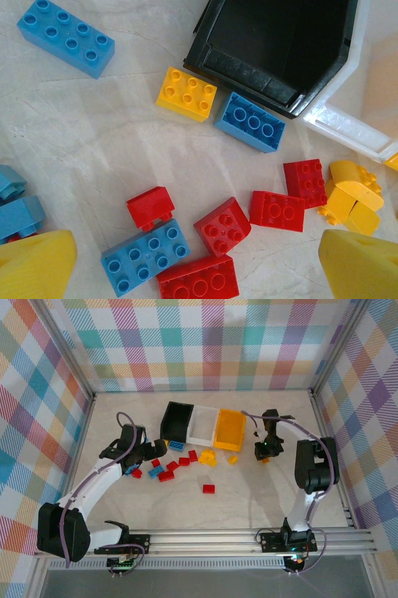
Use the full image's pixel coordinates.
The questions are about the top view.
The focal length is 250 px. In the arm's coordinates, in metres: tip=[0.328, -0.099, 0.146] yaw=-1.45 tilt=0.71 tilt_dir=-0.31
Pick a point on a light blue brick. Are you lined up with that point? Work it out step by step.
Light blue brick: at (146, 255)
Where the gripper would land if it went straight down: (153, 219)
Offset right in the image ≈ -0.003 m
Offset up in the image ≈ -0.029 m
Image right, in the arm's axes = (cos(yaw), sin(yaw)) = (cos(-1.45), sin(-1.45)) = (0.121, -0.993)
Image up, in the arm's axes = (-sin(yaw), cos(yaw)) = (0.993, 0.121)
Move = offset right × image right + offset up × image up = -0.003 × (0.121, -0.993) + (-0.029) × (0.993, 0.121) = (-0.029, -0.001) m
New position = tip + move = (0.328, -0.099) + (-0.029, -0.001) = (0.299, -0.100) m
Distance to move = √((-0.029)² + (-0.001)²) = 0.029 m
Lined up (within 0.02 m)? 0.029 ≥ 0.02, so no
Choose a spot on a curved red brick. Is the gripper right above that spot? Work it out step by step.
Curved red brick: at (223, 225)
Where the gripper would land if it went straight down: (153, 219)
Offset right in the image ≈ 0.062 m
Offset up in the image ≈ -0.009 m
Image right, in the arm's axes = (cos(yaw), sin(yaw)) = (cos(-1.45), sin(-1.45)) = (0.121, -0.993)
Image up, in the arm's axes = (-sin(yaw), cos(yaw)) = (0.993, 0.121)
Move = offset right × image right + offset up × image up = 0.062 × (0.121, -0.993) + (-0.009) × (0.993, 0.121) = (-0.001, -0.063) m
New position = tip + move = (0.328, -0.099) + (-0.001, -0.063) = (0.327, -0.162) m
Distance to move = √((-0.001)² + (-0.063)²) = 0.063 m
Lined up (within 0.02 m)? 0.063 ≥ 0.02, so no
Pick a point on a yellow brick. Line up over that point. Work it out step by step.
Yellow brick: at (187, 93)
Where the gripper would land if it went straight down: (153, 219)
Offset right in the image ≈ 0.028 m
Offset up in the image ≈ 0.104 m
Image right, in the arm's axes = (cos(yaw), sin(yaw)) = (cos(-1.45), sin(-1.45)) = (0.121, -0.993)
Image up, in the arm's axes = (-sin(yaw), cos(yaw)) = (0.993, 0.121)
Move = offset right × image right + offset up × image up = 0.028 × (0.121, -0.993) + 0.104 × (0.993, 0.121) = (0.107, -0.015) m
New position = tip + move = (0.328, -0.099) + (0.107, -0.015) = (0.435, -0.114) m
Distance to move = √(0.107² + (-0.015)²) = 0.108 m
Already lined up (within 0.02 m)? 0.108 ≥ 0.02, so no
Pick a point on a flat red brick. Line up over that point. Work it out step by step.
Flat red brick: at (198, 281)
Where the gripper would land if it went straight down: (153, 219)
Offset right in the image ≈ 0.039 m
Offset up in the image ≈ -0.051 m
Image right, in the arm's axes = (cos(yaw), sin(yaw)) = (cos(-1.45), sin(-1.45)) = (0.121, -0.993)
Image up, in the arm's axes = (-sin(yaw), cos(yaw)) = (0.993, 0.121)
Move = offset right × image right + offset up × image up = 0.039 × (0.121, -0.993) + (-0.051) × (0.993, 0.121) = (-0.046, -0.045) m
New position = tip + move = (0.328, -0.099) + (-0.046, -0.045) = (0.282, -0.144) m
Distance to move = √((-0.046)² + (-0.045)²) = 0.064 m
Already lined up (within 0.02 m)? 0.064 ≥ 0.02, so no
